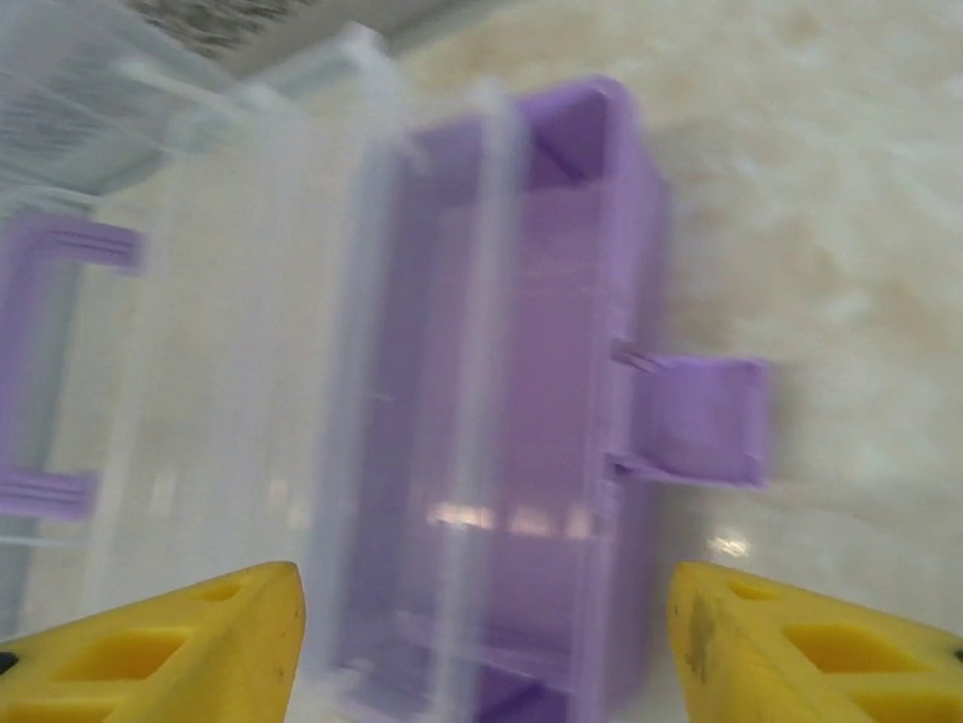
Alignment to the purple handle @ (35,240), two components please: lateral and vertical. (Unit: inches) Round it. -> left: 7 inches and up: 1 inch
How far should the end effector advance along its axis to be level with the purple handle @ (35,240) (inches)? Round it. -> 7 inches
